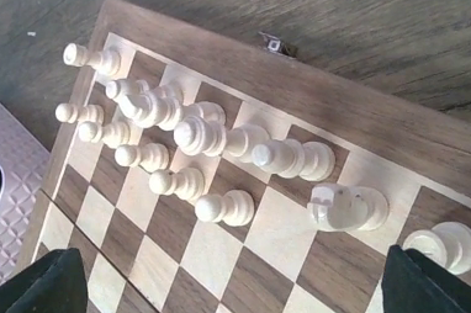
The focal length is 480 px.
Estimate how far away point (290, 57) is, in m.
0.243
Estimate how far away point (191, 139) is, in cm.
18.6
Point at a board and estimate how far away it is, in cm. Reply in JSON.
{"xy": [273, 301], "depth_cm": 20.5}
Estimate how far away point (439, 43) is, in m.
0.200
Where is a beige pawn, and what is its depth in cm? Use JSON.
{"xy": [152, 157], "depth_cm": 25.3}
